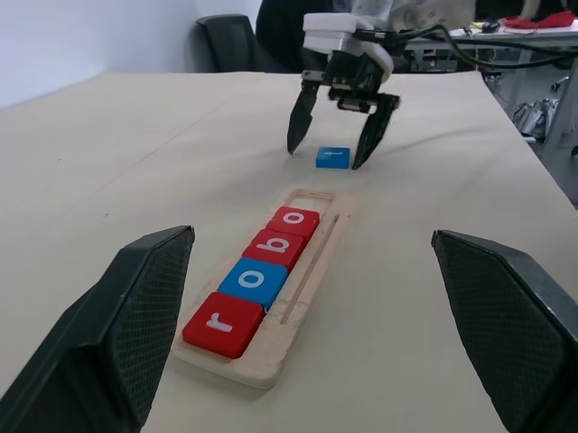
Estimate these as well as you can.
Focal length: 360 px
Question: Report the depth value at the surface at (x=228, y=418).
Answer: Around 15.9 cm.

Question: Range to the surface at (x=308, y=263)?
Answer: Around 22.7 cm.

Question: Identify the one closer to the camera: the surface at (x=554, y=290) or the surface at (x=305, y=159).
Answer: The surface at (x=554, y=290).

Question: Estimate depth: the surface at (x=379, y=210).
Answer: Around 29.1 cm.

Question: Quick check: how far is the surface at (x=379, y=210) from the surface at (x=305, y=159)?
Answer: Around 12.0 cm.

